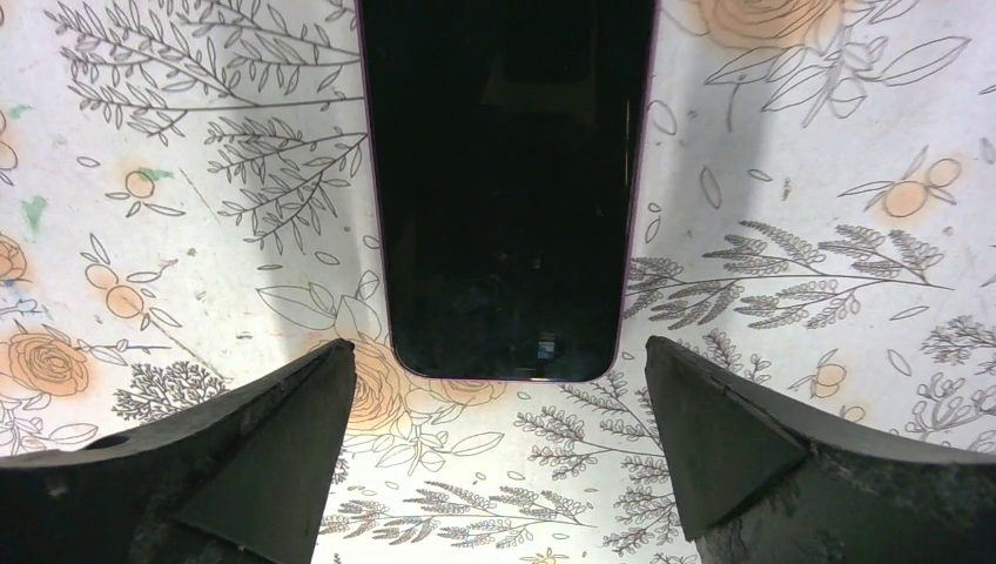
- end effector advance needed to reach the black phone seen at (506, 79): 4 centimetres.
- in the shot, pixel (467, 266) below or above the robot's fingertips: Above.
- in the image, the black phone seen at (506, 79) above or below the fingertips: Above.
